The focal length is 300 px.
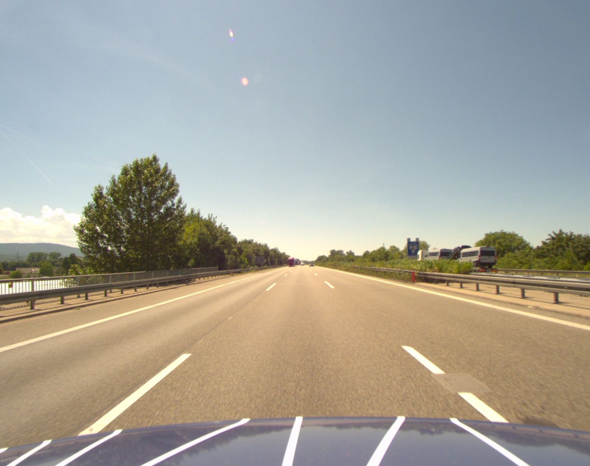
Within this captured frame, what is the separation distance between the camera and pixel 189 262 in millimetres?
32398

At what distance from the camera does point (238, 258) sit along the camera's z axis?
2137 inches

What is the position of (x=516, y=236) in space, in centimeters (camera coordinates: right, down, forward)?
(3836, 84, 5210)

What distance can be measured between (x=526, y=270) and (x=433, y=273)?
2598 cm

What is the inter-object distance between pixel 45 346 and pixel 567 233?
5057cm

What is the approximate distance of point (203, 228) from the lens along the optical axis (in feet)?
127

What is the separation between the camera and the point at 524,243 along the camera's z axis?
51.6m

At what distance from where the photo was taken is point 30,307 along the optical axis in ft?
38.0

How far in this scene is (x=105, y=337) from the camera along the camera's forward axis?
706cm

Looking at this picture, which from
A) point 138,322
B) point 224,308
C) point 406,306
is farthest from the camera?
point 224,308

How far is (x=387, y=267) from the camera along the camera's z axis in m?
27.2

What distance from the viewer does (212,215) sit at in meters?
51.4

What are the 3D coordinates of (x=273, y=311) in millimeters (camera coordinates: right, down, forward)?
(-756, 2712, 10178)

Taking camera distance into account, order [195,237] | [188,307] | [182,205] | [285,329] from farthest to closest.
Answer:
[195,237], [182,205], [188,307], [285,329]

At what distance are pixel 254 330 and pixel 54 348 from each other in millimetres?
4277

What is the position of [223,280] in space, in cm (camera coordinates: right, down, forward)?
(-717, 482, 2997)

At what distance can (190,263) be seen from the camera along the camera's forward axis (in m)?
31.5

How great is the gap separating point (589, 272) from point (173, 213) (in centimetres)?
4332

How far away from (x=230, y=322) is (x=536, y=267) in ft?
143

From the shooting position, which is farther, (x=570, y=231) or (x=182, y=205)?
(x=570, y=231)

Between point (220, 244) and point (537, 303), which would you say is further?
point (220, 244)

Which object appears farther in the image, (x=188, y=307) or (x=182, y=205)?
(x=182, y=205)

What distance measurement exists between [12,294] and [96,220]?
1320 cm
